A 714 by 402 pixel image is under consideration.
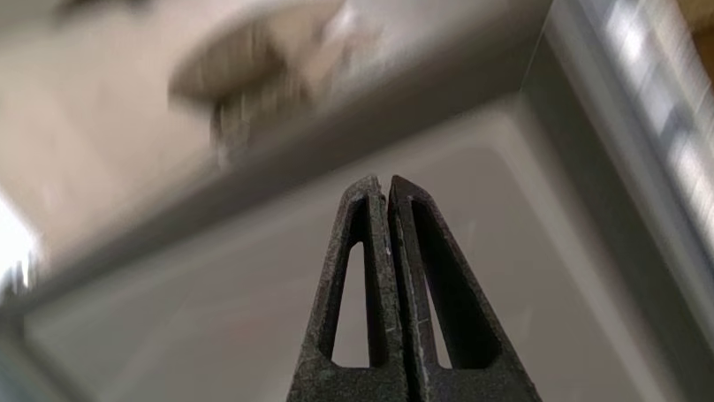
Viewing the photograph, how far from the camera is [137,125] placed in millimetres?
1421

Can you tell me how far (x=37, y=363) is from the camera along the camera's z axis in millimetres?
523

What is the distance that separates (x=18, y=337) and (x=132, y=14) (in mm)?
1208

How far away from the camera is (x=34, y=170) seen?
119.7 centimetres

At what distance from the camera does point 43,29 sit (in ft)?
4.264

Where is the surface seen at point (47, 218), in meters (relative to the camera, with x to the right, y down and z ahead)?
(-0.663, 0.038, 1.187)

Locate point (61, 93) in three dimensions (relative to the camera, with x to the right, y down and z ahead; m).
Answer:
(-0.686, -0.250, 1.291)

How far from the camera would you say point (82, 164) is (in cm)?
128.3

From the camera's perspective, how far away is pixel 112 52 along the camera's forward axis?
4.675ft

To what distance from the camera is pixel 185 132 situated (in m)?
1.524

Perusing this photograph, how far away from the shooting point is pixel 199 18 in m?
1.682

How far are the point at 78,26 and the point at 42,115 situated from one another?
272 mm

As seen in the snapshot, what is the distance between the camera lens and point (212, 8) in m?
1.734

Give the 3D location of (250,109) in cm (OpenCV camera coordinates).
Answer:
(-28.0, -24.0, 148.5)

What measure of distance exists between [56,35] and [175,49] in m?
0.327
